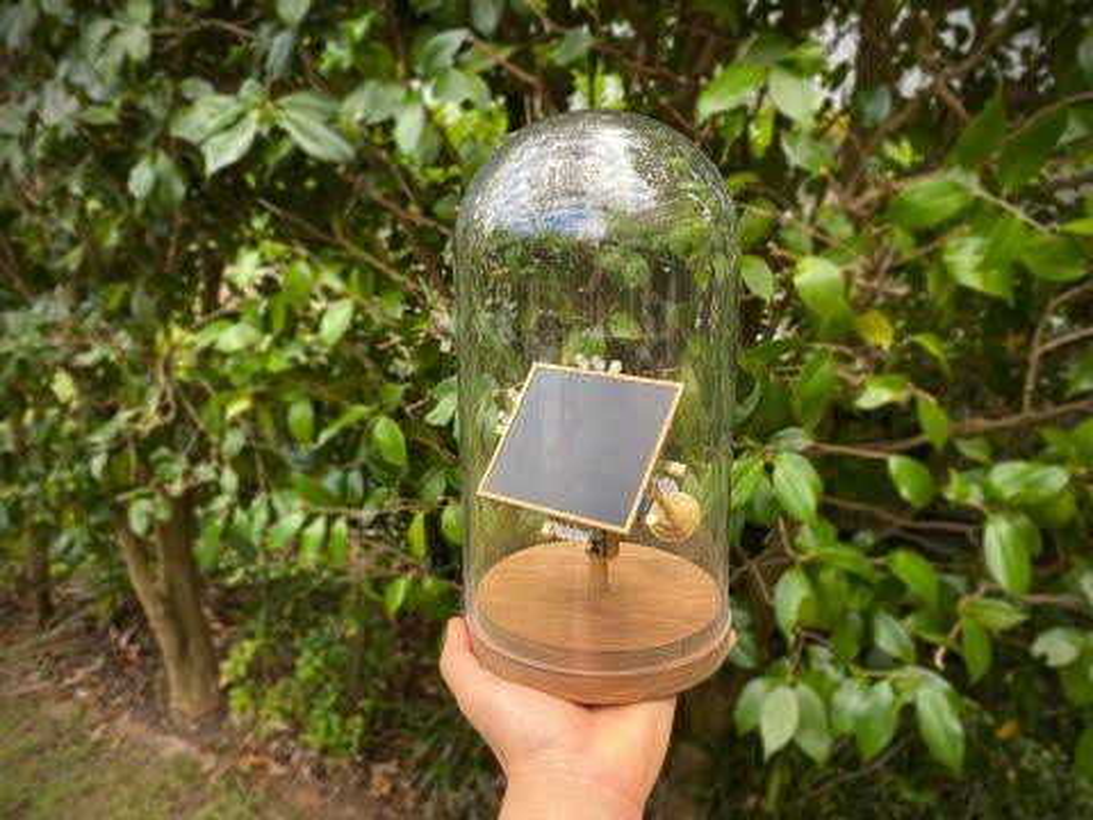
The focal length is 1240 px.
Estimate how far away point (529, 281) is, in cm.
60.6
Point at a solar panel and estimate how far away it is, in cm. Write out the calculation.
Location: (581, 445)
Edge pixels: (483, 497), (681, 390)
Span in pixels = sqrt((681 - 483)^2 + (497 - 390)^2) = 225 px
Actual span ≈ 8.8 cm
Distance = focal length * actual span / span in pixels = 1240 * 8.8 / 225 = 48.5 cm
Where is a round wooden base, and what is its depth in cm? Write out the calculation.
Location: (600, 627)
Edge pixels: (472, 616), (732, 634)
Span in pixels = sqrt((732 - 472)^2 + (634 - 616)^2) = 261 px
Actual span ≈ 10.5 cm
Distance = focal length * actual span / span in pixels = 1240 * 10.5 / 261 = 49.9 cm
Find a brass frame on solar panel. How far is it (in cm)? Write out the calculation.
Location: (645, 468)
Edge pixels: (479, 495), (677, 406)
Span in pixels = sqrt((677 - 479)^2 + (495 - 406)^2) = 217 px
Actual span ≈ 8.1 cm
Distance = focal length * actual span / span in pixels = 1240 * 8.1 / 217 = 46.3 cm
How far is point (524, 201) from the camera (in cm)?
56.9
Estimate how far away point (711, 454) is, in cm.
61.5
